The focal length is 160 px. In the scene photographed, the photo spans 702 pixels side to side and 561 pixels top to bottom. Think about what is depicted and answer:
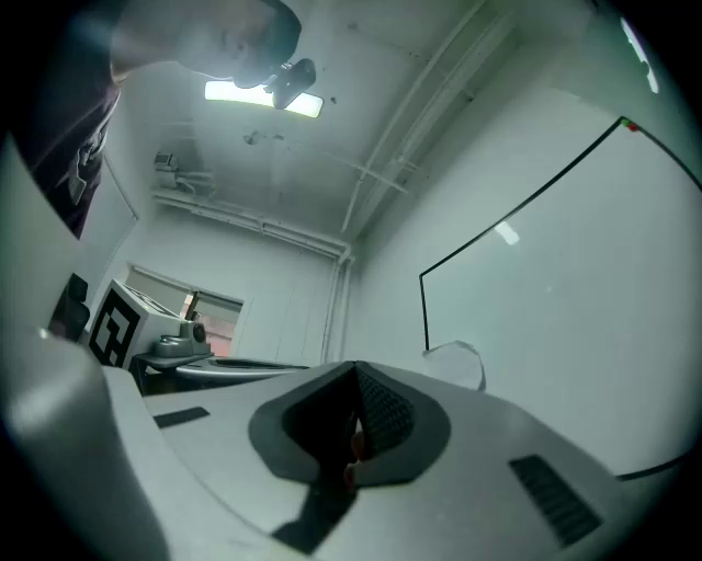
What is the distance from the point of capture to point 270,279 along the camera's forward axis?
2136mm

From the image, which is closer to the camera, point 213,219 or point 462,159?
point 462,159

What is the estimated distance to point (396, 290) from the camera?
1626 millimetres

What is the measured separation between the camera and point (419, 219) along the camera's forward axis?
1557mm

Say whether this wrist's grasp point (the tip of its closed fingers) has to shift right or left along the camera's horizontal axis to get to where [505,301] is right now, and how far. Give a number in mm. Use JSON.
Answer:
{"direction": "right", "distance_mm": 520}

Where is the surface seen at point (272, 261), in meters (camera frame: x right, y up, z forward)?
(-1.173, 0.294, 2.250)

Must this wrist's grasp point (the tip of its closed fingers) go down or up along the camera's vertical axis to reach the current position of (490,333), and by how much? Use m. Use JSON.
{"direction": "down", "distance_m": 0.127}

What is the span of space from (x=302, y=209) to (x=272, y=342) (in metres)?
2.149

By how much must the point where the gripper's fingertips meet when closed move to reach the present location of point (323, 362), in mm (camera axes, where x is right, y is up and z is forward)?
(-379, -961, 1844)

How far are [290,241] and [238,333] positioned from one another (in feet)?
4.688

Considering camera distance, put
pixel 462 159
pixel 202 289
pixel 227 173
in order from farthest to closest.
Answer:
pixel 227 173, pixel 202 289, pixel 462 159

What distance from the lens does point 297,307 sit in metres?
2.139

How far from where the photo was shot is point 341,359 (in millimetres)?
2041

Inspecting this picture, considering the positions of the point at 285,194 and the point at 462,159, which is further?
the point at 285,194

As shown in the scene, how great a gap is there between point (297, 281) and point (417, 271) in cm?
161.7

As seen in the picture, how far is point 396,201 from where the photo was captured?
219.1cm

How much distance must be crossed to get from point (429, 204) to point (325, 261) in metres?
1.704

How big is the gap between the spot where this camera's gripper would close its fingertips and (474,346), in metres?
0.629

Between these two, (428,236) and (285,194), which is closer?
(428,236)

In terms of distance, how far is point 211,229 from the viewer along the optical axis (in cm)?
203.4

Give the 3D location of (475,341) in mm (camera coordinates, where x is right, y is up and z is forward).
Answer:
(447, -220, 511)

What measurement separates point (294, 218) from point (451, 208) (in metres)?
2.550

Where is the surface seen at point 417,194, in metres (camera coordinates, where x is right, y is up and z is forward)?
(0.725, 0.997, 1.701)

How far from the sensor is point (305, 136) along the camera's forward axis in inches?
64.67

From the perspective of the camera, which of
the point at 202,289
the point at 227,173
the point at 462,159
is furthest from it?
the point at 227,173

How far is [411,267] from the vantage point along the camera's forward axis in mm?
1486

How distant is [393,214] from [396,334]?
5.293ft
